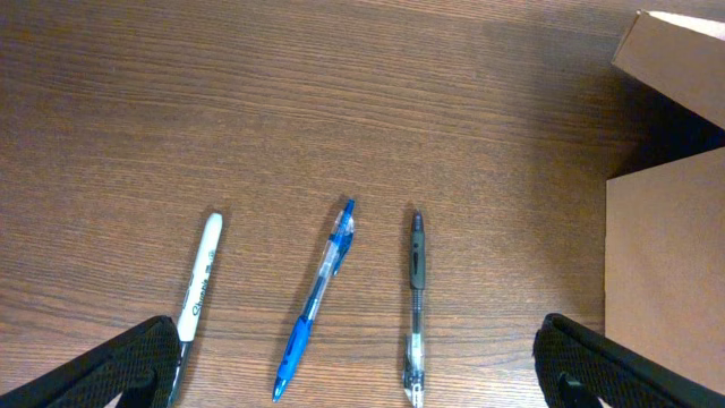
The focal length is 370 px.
> How far left or right should I steer the arm to line up with the white marker seen at (197, 289)?
A. 11.0 cm left
B. 11.0 cm right
A
> aim check on the blue pen seen at (343, 230), tolerance 4 cm
A. Yes
B. No
B
> fingertips to the white marker seen at (197, 289), forward component along the gripper's pointing direction only?
A. 12.4 cm
B. 7.5 cm
C. 20.5 cm
D. 33.9 cm
A
> how much further forward from fingertips to the blue pen seen at (343, 230)
A. 24.5 cm
B. 15.6 cm
B
